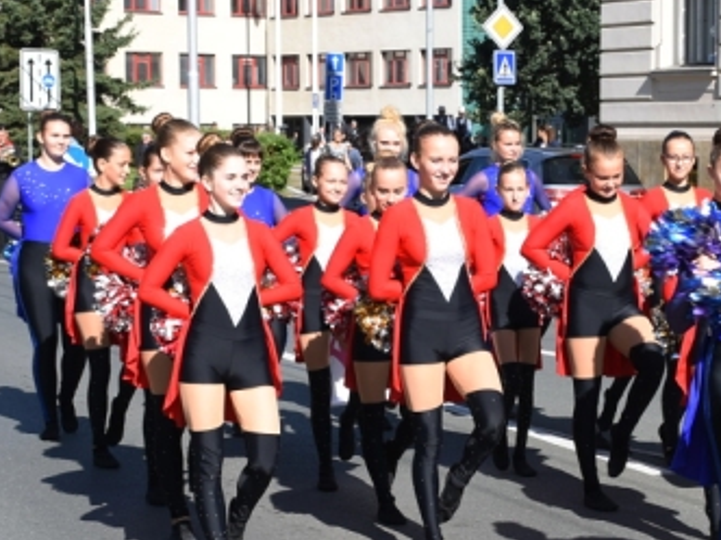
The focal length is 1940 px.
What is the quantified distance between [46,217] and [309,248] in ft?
7.09

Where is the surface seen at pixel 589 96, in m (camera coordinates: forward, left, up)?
(58.61, -6.92, 5.24)

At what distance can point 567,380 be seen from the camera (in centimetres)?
1373

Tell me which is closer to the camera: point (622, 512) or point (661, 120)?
point (622, 512)

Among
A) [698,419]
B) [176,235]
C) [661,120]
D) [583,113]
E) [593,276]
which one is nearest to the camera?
[698,419]

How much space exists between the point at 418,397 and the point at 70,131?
443 cm

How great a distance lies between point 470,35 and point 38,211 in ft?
218

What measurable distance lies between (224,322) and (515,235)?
3110mm

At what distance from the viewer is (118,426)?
36.5ft

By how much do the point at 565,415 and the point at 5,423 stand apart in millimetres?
3598

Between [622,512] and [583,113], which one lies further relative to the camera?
[583,113]

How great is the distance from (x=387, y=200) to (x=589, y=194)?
116 centimetres

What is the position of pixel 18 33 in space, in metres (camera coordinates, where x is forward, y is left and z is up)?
(66.06, 11.52, 7.96)

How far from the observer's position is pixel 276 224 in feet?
35.4

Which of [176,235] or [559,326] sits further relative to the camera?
[559,326]

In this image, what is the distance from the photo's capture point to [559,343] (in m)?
9.74

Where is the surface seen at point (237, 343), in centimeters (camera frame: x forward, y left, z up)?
(793, 50, -30)

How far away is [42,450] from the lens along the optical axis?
1148cm

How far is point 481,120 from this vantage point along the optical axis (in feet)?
205

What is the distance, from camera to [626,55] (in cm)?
3297

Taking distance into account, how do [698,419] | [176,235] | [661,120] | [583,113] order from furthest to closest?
[583,113] > [661,120] > [176,235] > [698,419]

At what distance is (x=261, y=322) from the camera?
26.3ft

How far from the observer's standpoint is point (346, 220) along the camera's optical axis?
33.4 ft
